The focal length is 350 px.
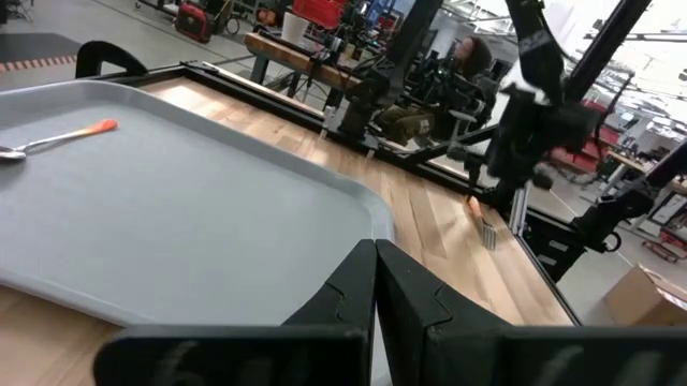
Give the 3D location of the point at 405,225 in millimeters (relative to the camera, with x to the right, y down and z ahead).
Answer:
(90, 46, 530)

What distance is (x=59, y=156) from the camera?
1.151 feet

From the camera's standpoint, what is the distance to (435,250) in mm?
502

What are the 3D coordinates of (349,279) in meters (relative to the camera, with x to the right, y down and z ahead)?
(0.001, 0.018, 0.076)

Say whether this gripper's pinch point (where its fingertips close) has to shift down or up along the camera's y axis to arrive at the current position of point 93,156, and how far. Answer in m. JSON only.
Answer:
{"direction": "up", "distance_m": 0.062}

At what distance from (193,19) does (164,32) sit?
41.6 cm

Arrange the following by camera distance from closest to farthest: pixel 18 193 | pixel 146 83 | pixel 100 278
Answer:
pixel 100 278, pixel 18 193, pixel 146 83

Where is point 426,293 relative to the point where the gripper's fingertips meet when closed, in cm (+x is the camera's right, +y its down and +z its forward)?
(0.6, 0.1, -3.9)

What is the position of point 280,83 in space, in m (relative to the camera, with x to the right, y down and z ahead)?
(-0.392, -0.674, 2.080)

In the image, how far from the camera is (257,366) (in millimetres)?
36

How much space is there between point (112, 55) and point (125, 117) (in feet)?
0.553

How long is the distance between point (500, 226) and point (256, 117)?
537 mm

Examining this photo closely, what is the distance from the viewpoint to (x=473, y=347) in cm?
4.4

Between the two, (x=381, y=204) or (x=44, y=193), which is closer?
(x=44, y=193)

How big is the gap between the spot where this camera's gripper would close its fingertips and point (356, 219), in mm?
376

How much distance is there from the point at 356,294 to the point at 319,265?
30.5 cm

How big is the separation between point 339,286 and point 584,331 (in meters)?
0.045

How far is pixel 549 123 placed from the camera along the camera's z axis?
1.771 ft

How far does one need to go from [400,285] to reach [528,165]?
0.571m

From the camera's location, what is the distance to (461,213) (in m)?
0.678

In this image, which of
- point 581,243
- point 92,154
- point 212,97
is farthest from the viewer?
point 581,243

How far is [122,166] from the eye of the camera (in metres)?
0.377

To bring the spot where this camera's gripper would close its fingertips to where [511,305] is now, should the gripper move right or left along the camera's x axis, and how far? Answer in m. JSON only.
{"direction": "right", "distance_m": 0.207}

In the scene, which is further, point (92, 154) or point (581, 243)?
point (581, 243)

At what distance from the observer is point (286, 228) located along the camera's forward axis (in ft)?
1.310

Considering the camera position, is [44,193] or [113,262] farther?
[44,193]

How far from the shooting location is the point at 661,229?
161.85 inches
